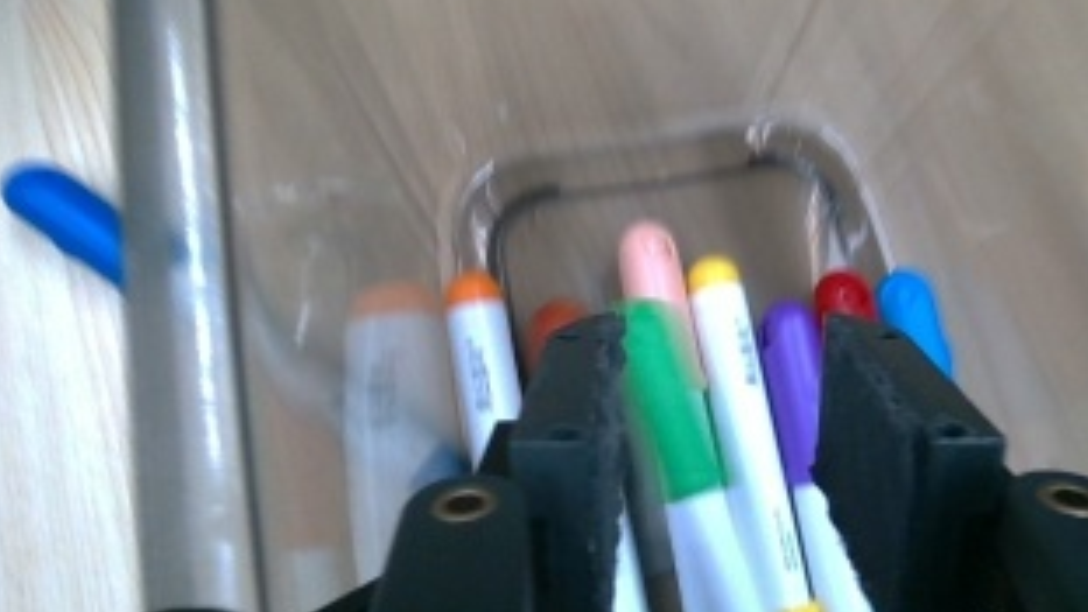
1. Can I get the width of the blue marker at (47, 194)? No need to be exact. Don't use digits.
Fifteen millimetres
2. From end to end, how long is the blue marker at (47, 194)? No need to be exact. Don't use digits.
Thirty-four millimetres
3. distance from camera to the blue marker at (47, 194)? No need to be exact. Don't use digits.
One hundred eighty-four millimetres
